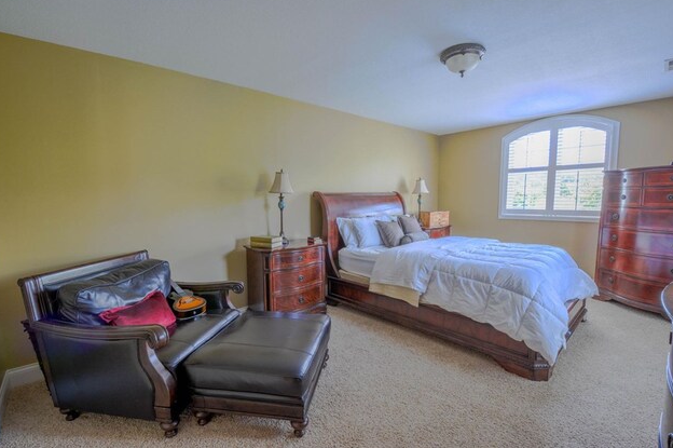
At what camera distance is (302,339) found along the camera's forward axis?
190cm

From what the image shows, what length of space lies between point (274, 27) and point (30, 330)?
2371 mm

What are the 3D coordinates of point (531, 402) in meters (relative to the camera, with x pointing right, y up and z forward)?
(1.25, -1.15, 1.99)

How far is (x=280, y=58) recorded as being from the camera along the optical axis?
8.28 ft

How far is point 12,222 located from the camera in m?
2.11

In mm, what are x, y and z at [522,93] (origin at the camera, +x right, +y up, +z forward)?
(2079, 1461, 3433)

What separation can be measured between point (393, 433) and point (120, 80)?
3.23 metres

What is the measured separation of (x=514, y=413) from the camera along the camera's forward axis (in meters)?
1.89

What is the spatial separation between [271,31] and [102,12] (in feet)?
3.36

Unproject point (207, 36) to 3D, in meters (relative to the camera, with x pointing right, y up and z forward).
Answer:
(-0.92, 1.34, 2.16)

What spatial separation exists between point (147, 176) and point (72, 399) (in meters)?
1.68

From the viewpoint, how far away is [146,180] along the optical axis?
2636mm

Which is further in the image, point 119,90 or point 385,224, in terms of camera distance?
point 385,224

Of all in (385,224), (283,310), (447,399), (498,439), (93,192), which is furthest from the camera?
(385,224)

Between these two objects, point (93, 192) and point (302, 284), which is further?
point (302, 284)

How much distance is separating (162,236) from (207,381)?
156cm

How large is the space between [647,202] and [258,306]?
431cm

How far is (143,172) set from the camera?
8.60ft

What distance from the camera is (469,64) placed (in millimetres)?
2405

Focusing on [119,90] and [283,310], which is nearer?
[119,90]

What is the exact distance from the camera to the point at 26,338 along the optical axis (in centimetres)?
219

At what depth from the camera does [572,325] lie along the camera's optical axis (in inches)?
111

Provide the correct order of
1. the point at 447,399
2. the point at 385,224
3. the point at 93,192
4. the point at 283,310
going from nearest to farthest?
the point at 447,399
the point at 93,192
the point at 283,310
the point at 385,224
